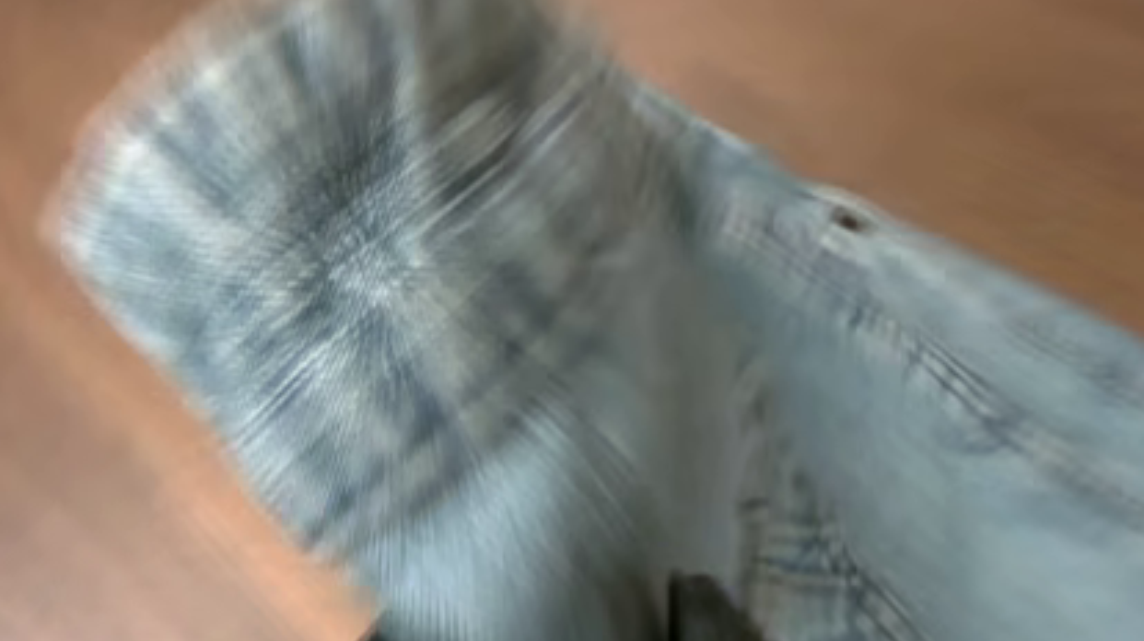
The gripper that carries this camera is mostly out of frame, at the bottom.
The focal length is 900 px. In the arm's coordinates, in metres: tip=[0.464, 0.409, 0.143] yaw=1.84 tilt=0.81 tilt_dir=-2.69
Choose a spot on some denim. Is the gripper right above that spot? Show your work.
Denim: pixel (982, 462)
Spot straight below the gripper: (686, 621)
Error right in the picture ≈ 0.076 m
Error up in the picture ≈ 0.038 m
Picture right, in the arm's axes = (cos(yaw), sin(yaw)) = (cos(1.84), sin(1.84)) = (-0.266, 0.964)
Picture up, in the arm's axes = (-sin(yaw), cos(yaw)) = (-0.964, -0.266)
Move = error right × picture right + error up × picture up = 0.076 × (-0.266, 0.964) + 0.038 × (-0.964, -0.266) = (-0.057, 0.063) m
Goal = tip + move = (0.464, 0.409) + (-0.057, 0.063) = (0.407, 0.472) m
Distance to move = √((-0.057)² + 0.063²) = 0.085 m
Lined up (within 0.02 m)? 0.085 ≥ 0.02, so no
